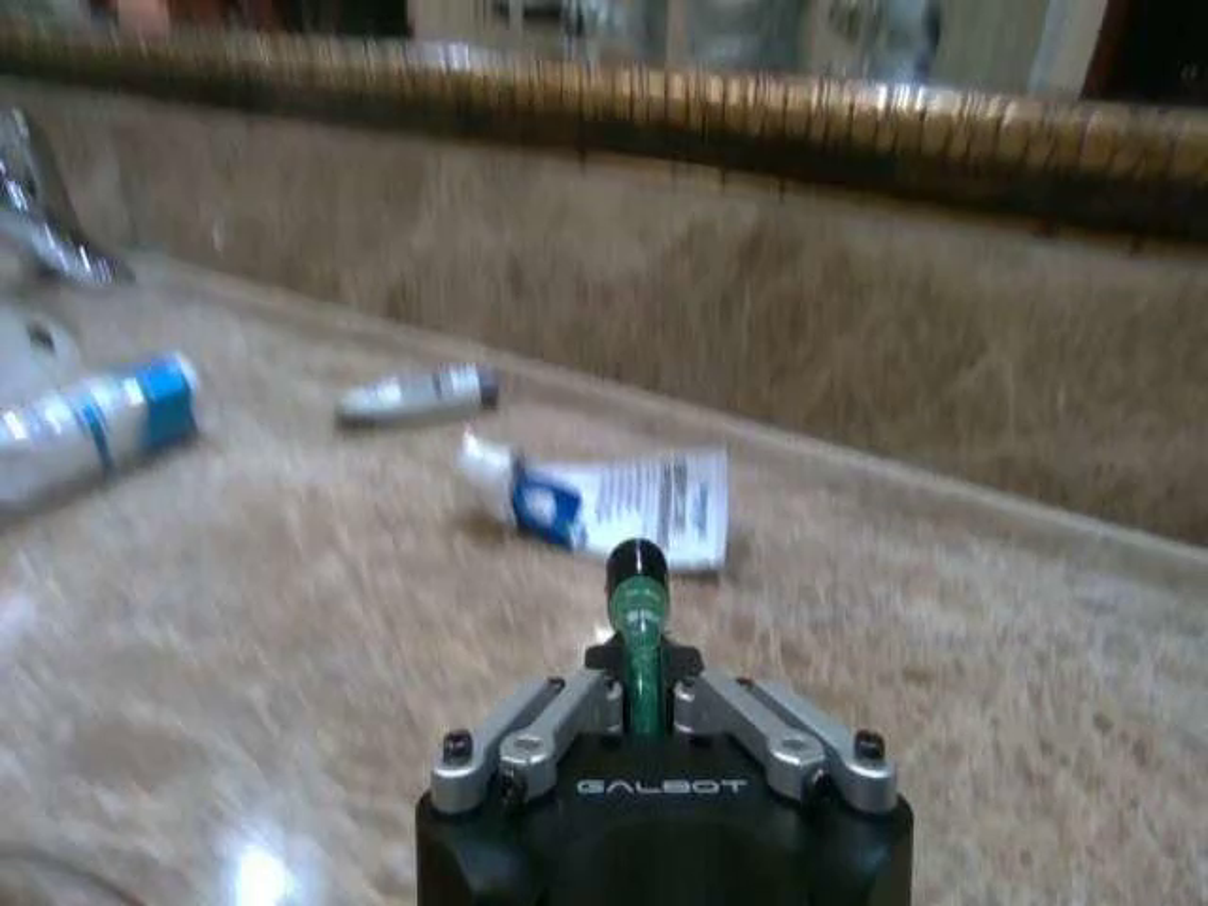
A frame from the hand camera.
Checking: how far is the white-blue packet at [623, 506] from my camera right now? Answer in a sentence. The white-blue packet at [623, 506] has a depth from the camera of 34 cm.
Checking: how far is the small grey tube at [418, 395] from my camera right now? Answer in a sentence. The small grey tube at [418, 395] has a depth from the camera of 43 cm.
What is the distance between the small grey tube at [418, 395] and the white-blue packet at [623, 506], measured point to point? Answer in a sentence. As the crow flies, the small grey tube at [418, 395] to the white-blue packet at [623, 506] is 17 cm.
